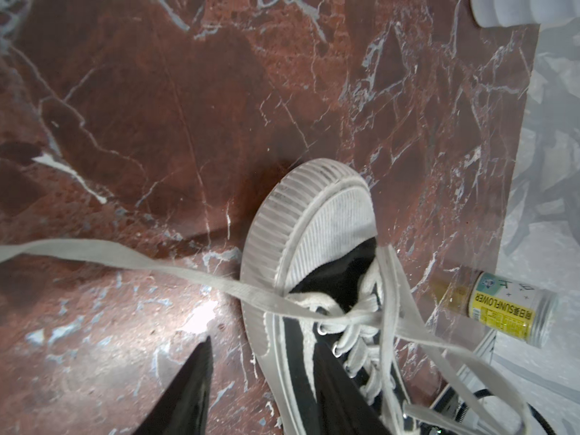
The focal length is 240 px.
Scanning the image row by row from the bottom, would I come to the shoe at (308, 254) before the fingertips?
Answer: no
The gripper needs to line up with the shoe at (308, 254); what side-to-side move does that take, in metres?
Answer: right: 0.025
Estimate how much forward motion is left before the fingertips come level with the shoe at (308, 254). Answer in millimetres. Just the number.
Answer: 44
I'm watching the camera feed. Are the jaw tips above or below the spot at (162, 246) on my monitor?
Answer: below
